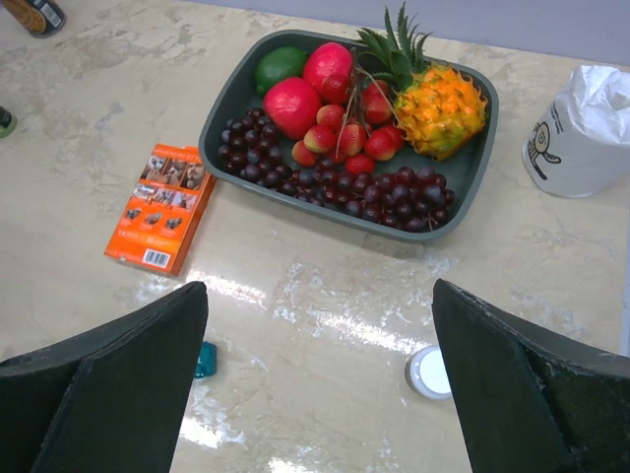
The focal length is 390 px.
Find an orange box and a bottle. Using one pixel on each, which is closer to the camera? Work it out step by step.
Orange box: pixel (156, 227), depth ≈ 50.6 cm
Bottle: pixel (42, 17), depth ≈ 66.7 cm
Compare the depths: 50.6 < 66.7
Answer: orange box
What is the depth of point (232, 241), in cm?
51.5
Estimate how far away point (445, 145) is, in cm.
46.1
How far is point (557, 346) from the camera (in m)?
0.09
